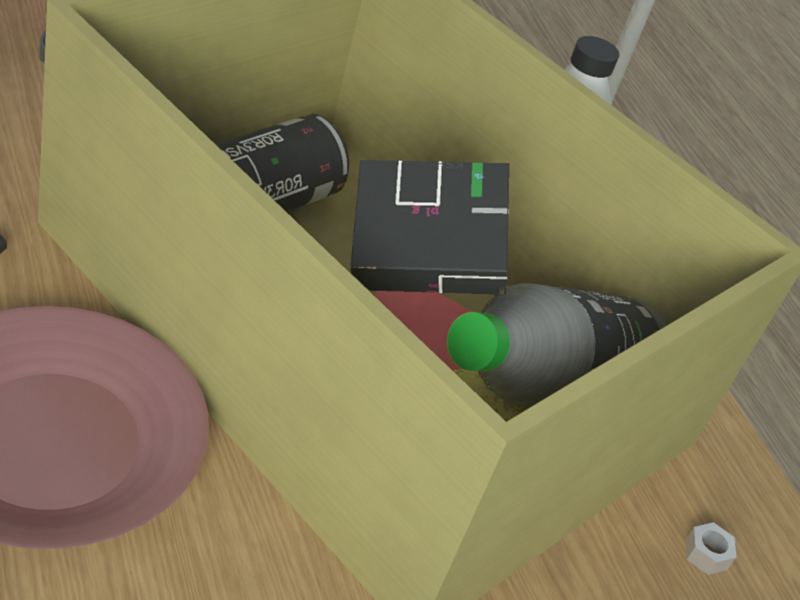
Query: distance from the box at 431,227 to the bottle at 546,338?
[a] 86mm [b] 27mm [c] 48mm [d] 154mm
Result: a
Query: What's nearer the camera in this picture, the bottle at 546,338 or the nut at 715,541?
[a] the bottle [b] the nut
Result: a
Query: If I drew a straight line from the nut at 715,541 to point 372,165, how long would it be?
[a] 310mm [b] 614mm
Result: a
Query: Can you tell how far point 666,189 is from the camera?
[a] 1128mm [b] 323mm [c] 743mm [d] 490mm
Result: c
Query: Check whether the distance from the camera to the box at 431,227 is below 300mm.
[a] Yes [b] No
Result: b
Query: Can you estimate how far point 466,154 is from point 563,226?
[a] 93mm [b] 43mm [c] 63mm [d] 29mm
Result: a
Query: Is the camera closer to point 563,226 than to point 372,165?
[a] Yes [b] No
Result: b
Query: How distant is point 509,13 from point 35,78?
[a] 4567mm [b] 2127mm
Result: b
